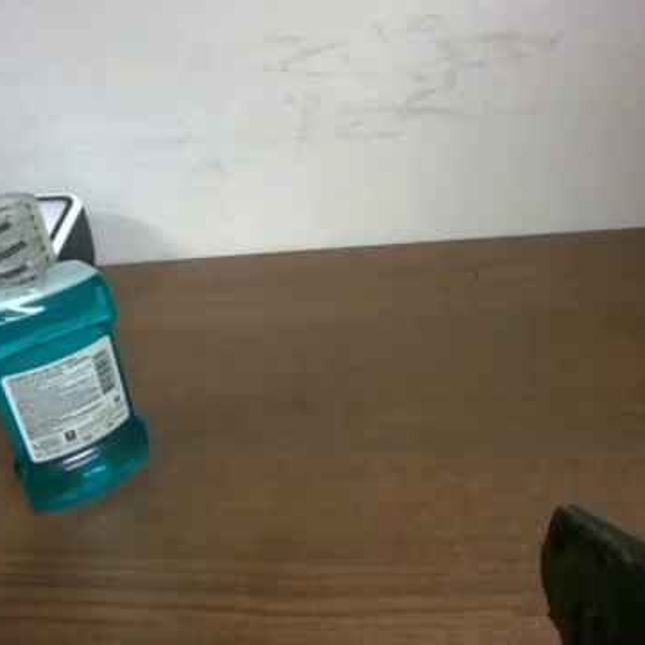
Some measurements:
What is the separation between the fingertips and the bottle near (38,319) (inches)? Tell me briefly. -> Around 8.5 inches to the bottle near (38,319).
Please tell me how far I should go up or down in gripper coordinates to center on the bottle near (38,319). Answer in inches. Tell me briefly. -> Shift 1.7 inches down.
